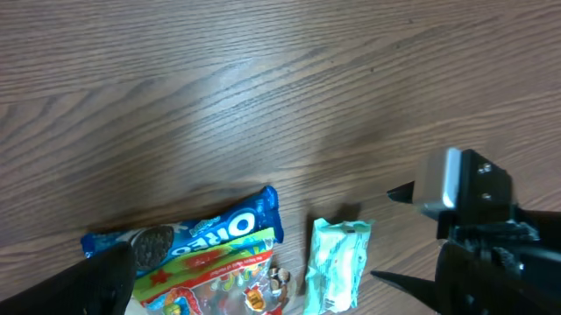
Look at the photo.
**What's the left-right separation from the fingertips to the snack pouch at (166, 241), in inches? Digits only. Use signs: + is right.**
-4.2

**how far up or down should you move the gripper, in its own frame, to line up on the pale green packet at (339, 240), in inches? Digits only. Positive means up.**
-6.0

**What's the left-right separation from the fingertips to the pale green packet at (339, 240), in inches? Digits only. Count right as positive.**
2.6

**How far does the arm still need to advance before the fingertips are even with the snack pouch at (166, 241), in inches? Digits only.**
5.2

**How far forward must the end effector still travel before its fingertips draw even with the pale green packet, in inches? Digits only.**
7.0

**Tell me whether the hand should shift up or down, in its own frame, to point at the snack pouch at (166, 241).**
down

